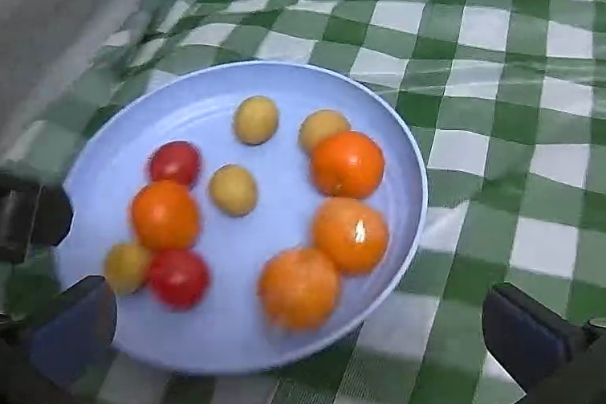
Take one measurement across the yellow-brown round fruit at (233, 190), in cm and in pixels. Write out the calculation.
Actual size: about 2.8 cm
Endpoints: (218, 169), (249, 212)
Size in pixels = sqrt((249 - 218)^2 + (212 - 169)^2) = 53 px
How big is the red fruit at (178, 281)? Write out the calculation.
Actual size: about 2.9 cm
Endpoints: (178, 250), (178, 308)
Size in pixels = 308 - 250 = 58 px
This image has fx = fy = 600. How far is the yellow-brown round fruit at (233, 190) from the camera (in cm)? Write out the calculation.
Depth = focal length * actual size / size in pixels = 600 * 2.8 / 53 = 31.7 cm
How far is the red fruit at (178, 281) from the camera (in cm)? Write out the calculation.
Depth = focal length * actual size / size in pixels = 600 * 2.9 / 58 = 30.0 cm
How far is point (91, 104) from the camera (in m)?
0.361
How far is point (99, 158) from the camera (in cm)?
33.9
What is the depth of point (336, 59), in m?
0.380
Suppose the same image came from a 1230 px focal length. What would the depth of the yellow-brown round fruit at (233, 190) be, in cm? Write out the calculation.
Depth = focal length * actual size / size in pixels = 1230 * 2.8 / 53 = 65.0 cm
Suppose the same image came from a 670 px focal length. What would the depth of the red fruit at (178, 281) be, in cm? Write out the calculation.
Depth = focal length * actual size / size in pixels = 670 * 2.9 / 58 = 33.5 cm
